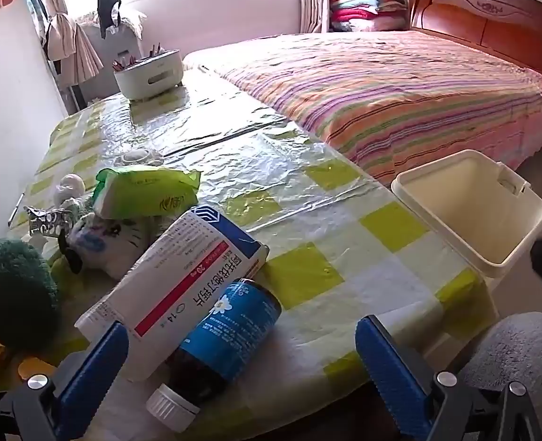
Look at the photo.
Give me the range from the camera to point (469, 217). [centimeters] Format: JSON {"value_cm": 40.2}
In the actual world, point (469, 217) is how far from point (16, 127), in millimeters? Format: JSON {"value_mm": 1332}
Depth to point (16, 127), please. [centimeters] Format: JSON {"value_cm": 71.1}
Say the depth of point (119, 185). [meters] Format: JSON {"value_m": 0.219}
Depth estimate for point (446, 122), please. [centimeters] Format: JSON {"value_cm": 57.7}
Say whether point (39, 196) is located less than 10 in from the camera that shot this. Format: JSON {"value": false}
